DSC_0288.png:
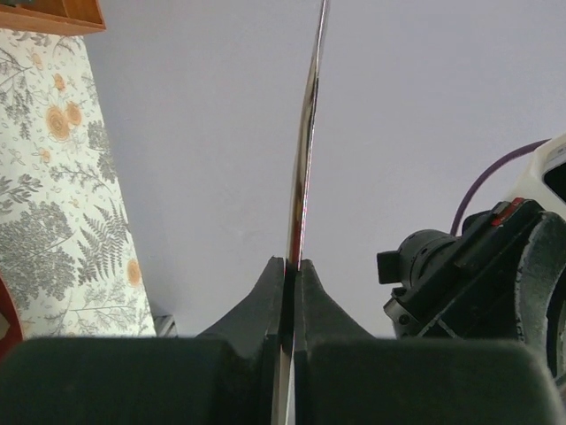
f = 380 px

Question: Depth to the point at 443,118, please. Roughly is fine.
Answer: Measured from the camera, the point at 443,118 is 24 inches away.

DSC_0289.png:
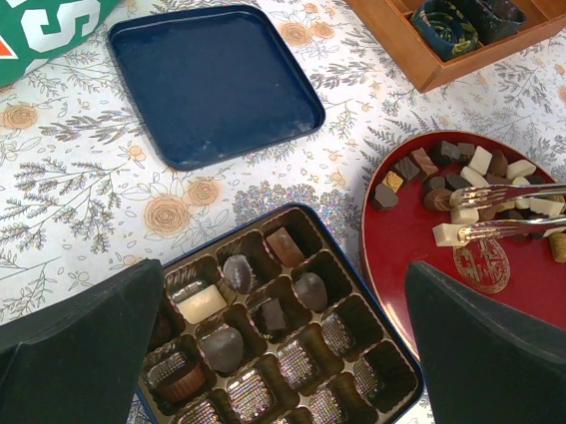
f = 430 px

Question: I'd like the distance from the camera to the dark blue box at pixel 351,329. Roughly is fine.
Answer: Relative to the camera, the dark blue box at pixel 351,329 sits at a depth of 14 inches.

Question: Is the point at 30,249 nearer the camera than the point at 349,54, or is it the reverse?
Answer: Between the point at 30,249 and the point at 349,54, the lens is nearest to the point at 30,249.

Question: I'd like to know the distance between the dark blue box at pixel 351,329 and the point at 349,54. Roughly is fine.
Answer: A straight line from the dark blue box at pixel 351,329 to the point at 349,54 would be 14 inches long.

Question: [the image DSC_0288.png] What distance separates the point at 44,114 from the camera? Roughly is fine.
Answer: The point at 44,114 has a depth from the camera of 17 inches.

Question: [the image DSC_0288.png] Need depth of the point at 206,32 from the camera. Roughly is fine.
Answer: The point at 206,32 has a depth from the camera of 24 inches.

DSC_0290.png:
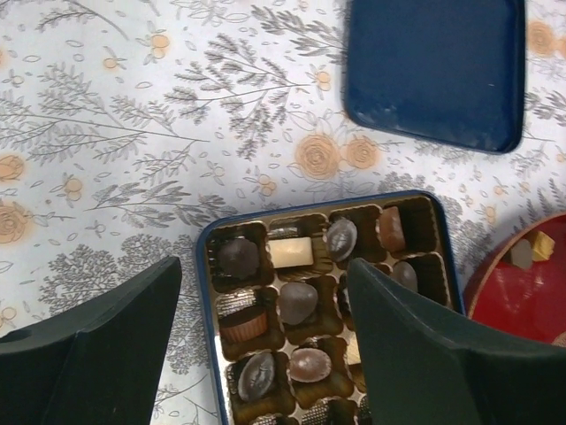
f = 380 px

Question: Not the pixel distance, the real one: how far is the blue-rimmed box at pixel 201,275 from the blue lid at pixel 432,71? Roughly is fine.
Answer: In the real scene, the blue-rimmed box at pixel 201,275 and the blue lid at pixel 432,71 are separated by 11 inches, point to point.

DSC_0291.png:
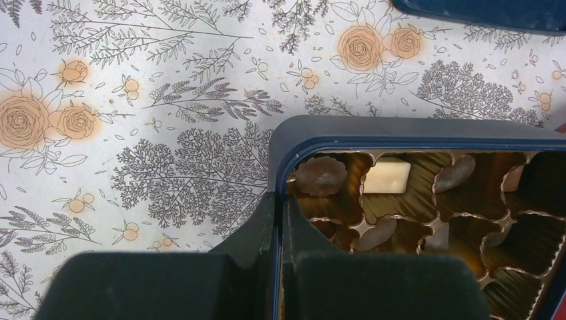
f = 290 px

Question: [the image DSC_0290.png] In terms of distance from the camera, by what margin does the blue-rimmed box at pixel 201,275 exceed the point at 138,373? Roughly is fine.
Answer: The blue-rimmed box at pixel 201,275 is farther from the camera than the point at 138,373 by 5 inches.

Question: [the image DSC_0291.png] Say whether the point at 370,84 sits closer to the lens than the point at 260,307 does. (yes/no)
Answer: no

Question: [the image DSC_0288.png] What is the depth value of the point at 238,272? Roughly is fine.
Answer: Relative to the camera, the point at 238,272 sits at a depth of 27 inches.

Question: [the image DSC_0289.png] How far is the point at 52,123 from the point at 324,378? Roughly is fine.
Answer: The point at 52,123 and the point at 324,378 sit about 13 inches from each other.

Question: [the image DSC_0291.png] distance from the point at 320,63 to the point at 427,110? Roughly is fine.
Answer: The vector from the point at 320,63 to the point at 427,110 has a length of 4 inches.

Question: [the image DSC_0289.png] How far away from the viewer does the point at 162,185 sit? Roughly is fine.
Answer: Measured from the camera, the point at 162,185 is 16 inches away.

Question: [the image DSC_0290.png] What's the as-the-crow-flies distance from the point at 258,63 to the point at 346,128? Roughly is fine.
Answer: Measured in 3D, the distance from the point at 258,63 to the point at 346,128 is 4 inches.

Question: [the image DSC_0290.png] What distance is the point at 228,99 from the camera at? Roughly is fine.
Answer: The point at 228,99 appears at a camera distance of 12 inches.

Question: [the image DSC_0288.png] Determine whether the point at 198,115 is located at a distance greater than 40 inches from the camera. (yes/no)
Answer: no

